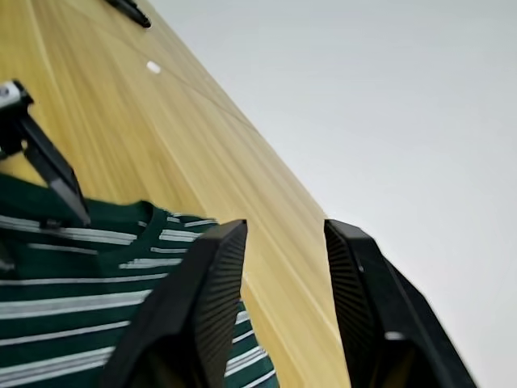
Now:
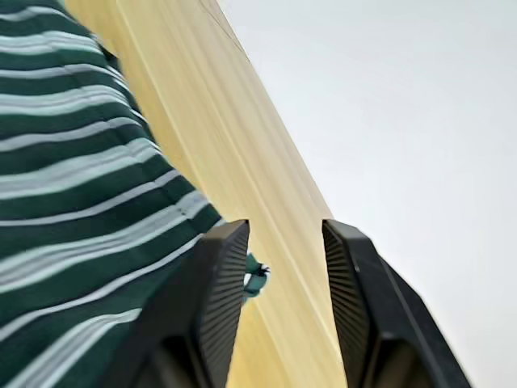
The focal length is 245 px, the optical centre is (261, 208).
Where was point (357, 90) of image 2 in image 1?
[351, 137]
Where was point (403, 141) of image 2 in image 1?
[404, 172]
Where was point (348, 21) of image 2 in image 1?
[331, 87]
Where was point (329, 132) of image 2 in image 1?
[336, 176]
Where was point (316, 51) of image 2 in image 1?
[309, 115]
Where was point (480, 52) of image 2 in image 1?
[452, 84]
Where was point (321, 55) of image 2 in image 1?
[315, 117]
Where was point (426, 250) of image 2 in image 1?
[457, 270]
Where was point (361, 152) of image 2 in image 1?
[368, 188]
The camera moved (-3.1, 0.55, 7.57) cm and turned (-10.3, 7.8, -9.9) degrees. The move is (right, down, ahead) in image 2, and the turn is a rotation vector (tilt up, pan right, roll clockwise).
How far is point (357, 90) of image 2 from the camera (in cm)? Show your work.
Same point in image 1: (351, 137)
Lens distortion: small
Without the rotation = (351, 137) rotated by (10.3, -7.8, 9.9) degrees = (334, 105)
Parallax in x = 334 - 357 = -23 px
Pixels from centre = 334 - 261 = 73 px
Depth = (focal length * move right - pixels from centre * move ahead) / parallax = (245 * (-3.1) - 73 * 7.57) / (-23) = (-759.5 - 552.61) / (-23) = -1312.11 / (-23) = 57.0 cm
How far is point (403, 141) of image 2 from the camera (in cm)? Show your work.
Same point in image 1: (404, 172)
Lens distortion: small
Without the rotation = (404, 172) rotated by (10.3, -7.8, 9.9) degrees = (374, 152)
Parallax in x = 374 - 403 = -29 px
Pixels from centre = 374 - 261 = 113 px
Depth = (focal length * move right - pixels from centre * move ahead) / parallax = (245 * (-3.1) - 113 * 7.57) / (-29) = (-759.5 - 855.41) / (-29) = -1614.91 / (-29) = 55.7 cm
